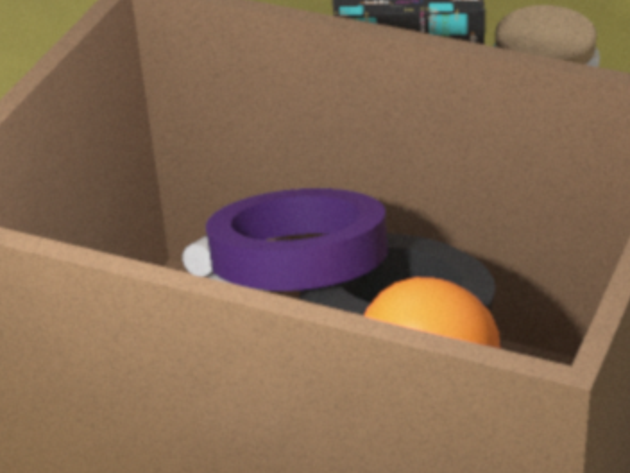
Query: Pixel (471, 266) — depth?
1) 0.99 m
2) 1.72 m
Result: 1
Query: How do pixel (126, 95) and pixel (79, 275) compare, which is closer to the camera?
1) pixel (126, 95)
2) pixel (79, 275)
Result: 2
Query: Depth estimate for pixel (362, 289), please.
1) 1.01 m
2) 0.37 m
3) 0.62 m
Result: 1
